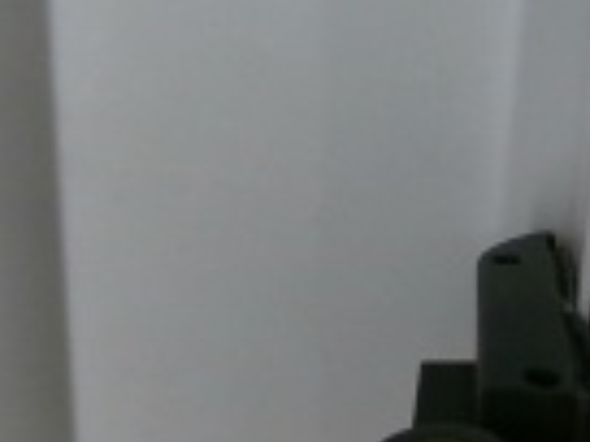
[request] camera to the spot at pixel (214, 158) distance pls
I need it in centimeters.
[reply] roughly 15.5cm
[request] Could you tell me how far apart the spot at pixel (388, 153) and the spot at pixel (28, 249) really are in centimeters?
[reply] roughly 6.3cm
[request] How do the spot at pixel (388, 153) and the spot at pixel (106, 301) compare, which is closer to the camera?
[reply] the spot at pixel (388, 153)
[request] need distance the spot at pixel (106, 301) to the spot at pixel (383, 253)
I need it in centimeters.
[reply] roughly 4.9cm
